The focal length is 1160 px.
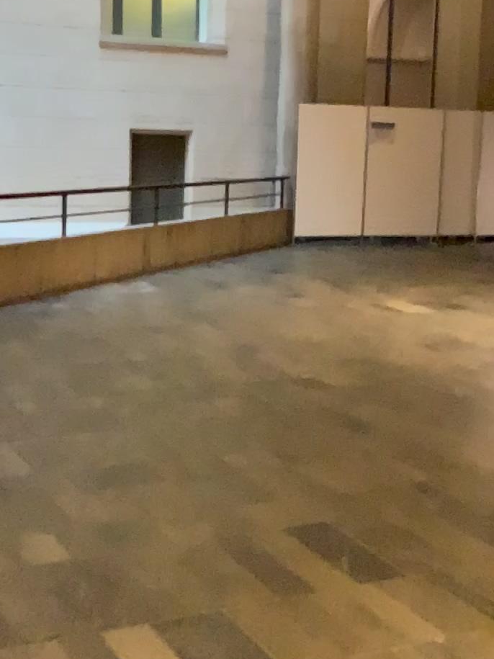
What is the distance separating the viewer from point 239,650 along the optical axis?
3.50m

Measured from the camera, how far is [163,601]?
3.82 meters

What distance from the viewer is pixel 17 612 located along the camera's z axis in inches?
146

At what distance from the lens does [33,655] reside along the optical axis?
342 centimetres

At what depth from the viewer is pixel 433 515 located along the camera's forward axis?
4.69 m

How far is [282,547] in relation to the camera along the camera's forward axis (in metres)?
4.31
